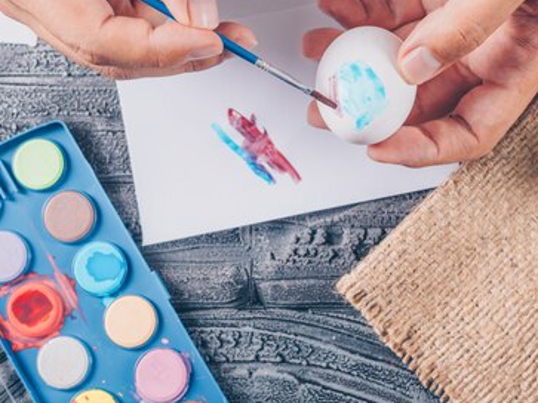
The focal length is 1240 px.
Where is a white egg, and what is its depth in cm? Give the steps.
Location: (365, 86)
Opposite edges: (359, 27), (369, 142)
Size in pixels = √((369 - 359)² + (142 - 27)²) = 115 px
True size ≈ 4.7 cm
Distance = focal length × true size / size in pixels = 1240 × 4.7 / 115 = 50.7 cm
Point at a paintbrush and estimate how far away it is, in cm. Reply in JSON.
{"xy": [157, 5], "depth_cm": 49.3}
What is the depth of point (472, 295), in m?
0.54
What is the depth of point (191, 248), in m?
0.57
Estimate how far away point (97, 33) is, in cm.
48.3
